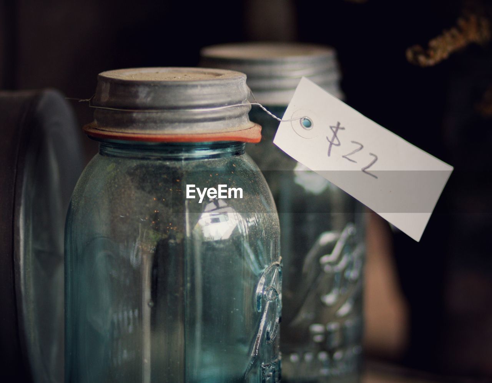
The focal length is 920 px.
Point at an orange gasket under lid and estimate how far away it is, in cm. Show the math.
Pixel: (179, 138)
Edge pixels: (85, 132), (261, 137)
Apparent span = sqrt((261 - 85)^2 + (137 - 132)^2) = 176 px
Physical span: about 7.8 cm
Depth = focal length * physical span / apparent span = 920 * 7.8 / 176 = 40.8 cm
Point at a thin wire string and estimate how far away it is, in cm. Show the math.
Pixel: (195, 109)
Edge pixels: (67, 99), (303, 119)
Apparent span = sqrt((303 - 67)^2 + (119 - 99)^2) = 237 px
Physical span: about 11.1 cm
Depth = focal length * physical span / apparent span = 920 * 11.1 / 237 = 43.1 cm
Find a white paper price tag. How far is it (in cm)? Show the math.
Pixel: (362, 157)
Edge pixels: (288, 107), (433, 206)
Apparent span = sqrt((433 - 288)^2 + (206 - 107)^2) = 176 px
Physical span: about 8.4 cm
Depth = focal length * physical span / apparent span = 920 * 8.4 / 176 = 43.9 cm
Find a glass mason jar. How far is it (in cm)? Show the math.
Pixel: (305, 220)
Edge pixels: (270, 45), (337, 380)
Apparent span = sqrt((337 - 270)^2 + (380 - 45)^2) = 342 px
Physical span: about 21.2 cm
Depth = focal length * physical span / apparent span = 920 * 21.2 / 342 = 57.0 cm
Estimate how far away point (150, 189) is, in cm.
42.4
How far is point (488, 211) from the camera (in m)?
0.603
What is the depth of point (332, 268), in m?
0.582
